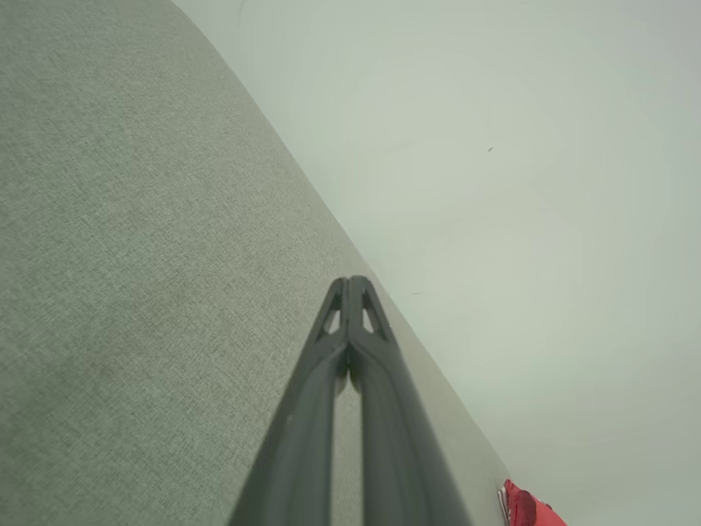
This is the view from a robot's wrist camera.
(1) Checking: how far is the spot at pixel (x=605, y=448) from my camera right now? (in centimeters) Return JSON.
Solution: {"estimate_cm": 83}
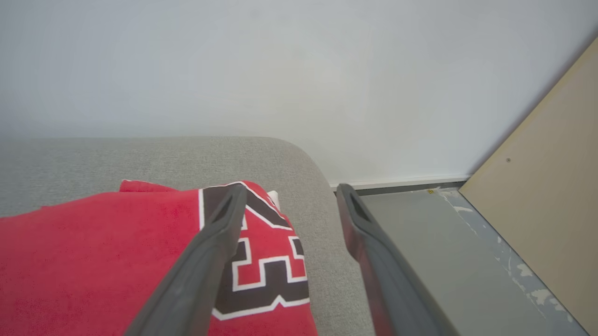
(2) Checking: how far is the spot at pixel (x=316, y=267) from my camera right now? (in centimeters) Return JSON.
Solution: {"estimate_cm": 23}
